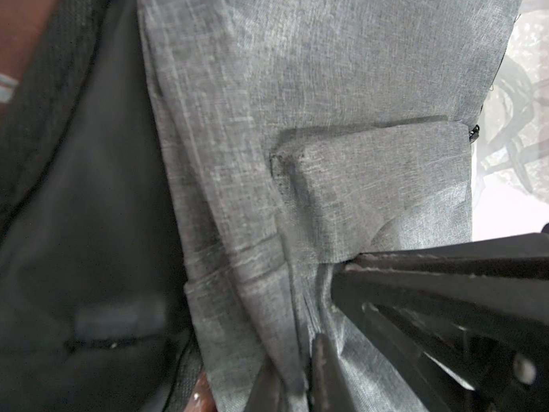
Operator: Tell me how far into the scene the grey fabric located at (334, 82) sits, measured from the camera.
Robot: 11.2 cm
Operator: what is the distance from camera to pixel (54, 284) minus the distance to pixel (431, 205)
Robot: -8.3 cm
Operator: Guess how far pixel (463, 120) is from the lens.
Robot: 20.0 cm
